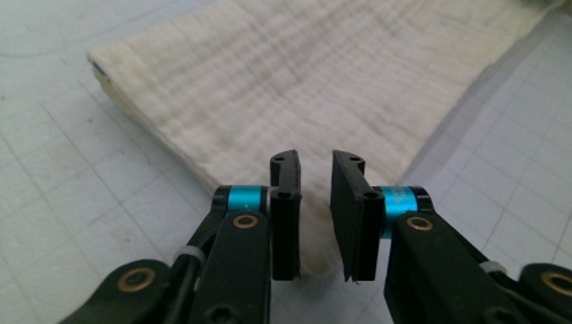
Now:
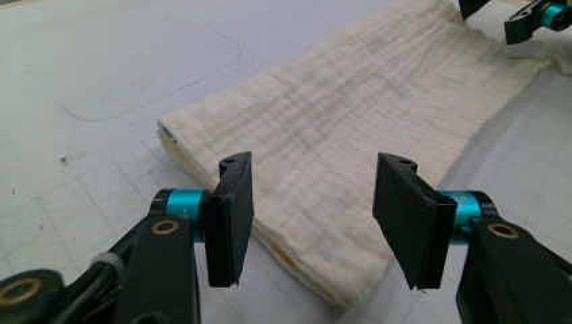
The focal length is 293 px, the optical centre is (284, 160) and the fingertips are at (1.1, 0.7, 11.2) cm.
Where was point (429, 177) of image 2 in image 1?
[419, 130]
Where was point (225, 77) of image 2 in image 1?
[183, 6]
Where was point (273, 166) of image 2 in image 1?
[234, 114]
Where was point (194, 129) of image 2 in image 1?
[134, 65]
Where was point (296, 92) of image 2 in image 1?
[266, 24]
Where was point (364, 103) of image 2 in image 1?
[349, 41]
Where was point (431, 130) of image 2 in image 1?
[424, 75]
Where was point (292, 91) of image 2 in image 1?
[261, 22]
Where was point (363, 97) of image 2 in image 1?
[348, 34]
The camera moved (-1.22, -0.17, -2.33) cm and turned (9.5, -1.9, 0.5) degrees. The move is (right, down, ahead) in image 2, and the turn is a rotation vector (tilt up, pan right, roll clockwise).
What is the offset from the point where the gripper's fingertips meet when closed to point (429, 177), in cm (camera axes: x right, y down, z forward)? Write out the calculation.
In image 1: (419, 130)
Lens distortion: small
Corrected for the turn = (419, 130) rotated by (-9.5, 1.9, -0.5) degrees = (430, 177)
Parallax in x = 430 - 429 = 1 px, too small to triangulate
Estimated depth: about 17.0 cm
Right of the camera = (x - centre x) * depth / focal length = (429 - 284) * 17.0 / 293 = 8.4 cm
Down from the camera = (y - centre y) * depth / focal length = (177 - 160) * 17.0 / 293 = 1.0 cm
Offset = (right, down, depth) - fingertips = (8.4, 1.0, 17.0) - (1.1, 0.7, 11.2) = (7.3, 0.3, 5.8) cm
Between the fingers? no
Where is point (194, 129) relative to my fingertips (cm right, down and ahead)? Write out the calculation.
In image 1: (134, 65)
Lens distortion: small
Corrected for the turn = (134, 65) rotated by (-9.5, 1.9, -0.5) degrees = (151, 119)
Parallax in x = 151 - 194 = -43 px
Pixels from centre = 151 - 284 = -133 px
Depth = (focal length * move right - pixels from centre * move ahead) / parallax = (293 * (-1.22) - (-133) * (-2.33)) / (-43) = (-357.46 - 309.89) / (-43) = -667.35 / (-43) = 15.5 cm
Right of the camera = (x - centre x) * depth / focal length = (194 - 284) * 15.5 / 293 = -4.8 cm
Down from the camera = (y - centre y) * depth / focal length = (129 - 160) * 15.5 / 293 = -1.6 cm
Offset = (right, down, depth) - fingertips = (-4.8, -1.6, 15.5) - (1.1, 0.7, 11.2) = (-5.9, -2.3, 4.3) cm
Between the fingers? no
